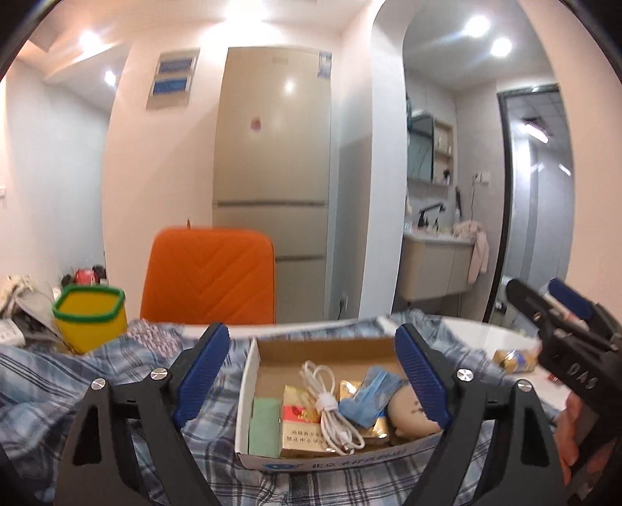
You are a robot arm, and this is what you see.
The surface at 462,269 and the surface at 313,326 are 1520 mm apart.
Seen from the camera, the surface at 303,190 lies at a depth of 1014 mm.
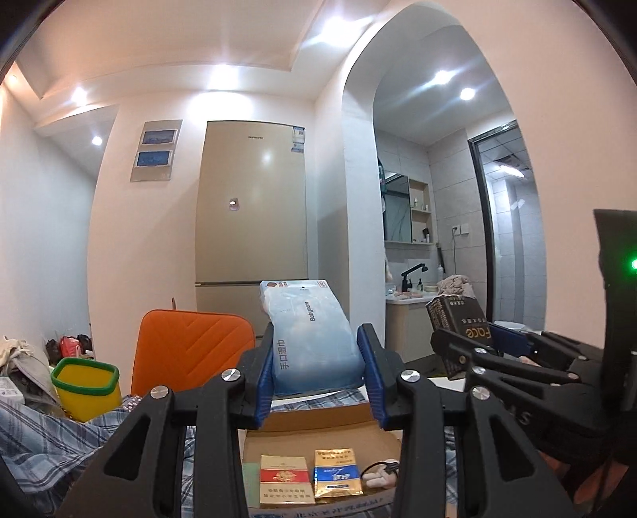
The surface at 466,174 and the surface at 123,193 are 2718 mm apart.
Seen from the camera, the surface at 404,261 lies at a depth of 1965 mm.
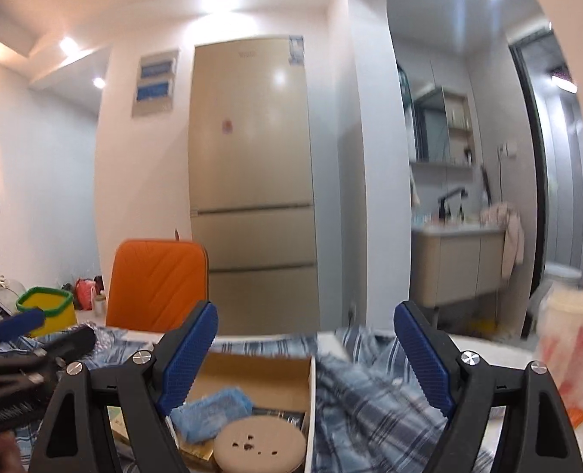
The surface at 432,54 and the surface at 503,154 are 970 mm apart.
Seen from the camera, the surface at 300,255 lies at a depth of 1083 mm.
